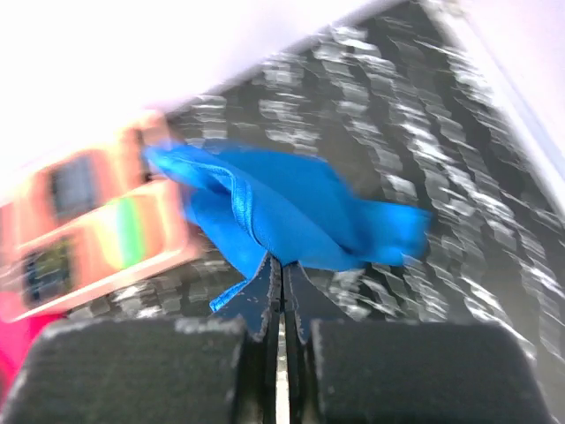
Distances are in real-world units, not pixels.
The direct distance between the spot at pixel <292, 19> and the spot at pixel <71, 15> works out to 29.1 cm.
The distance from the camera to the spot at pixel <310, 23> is 53.2 cm.
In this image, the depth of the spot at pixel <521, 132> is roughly 43.0 cm.
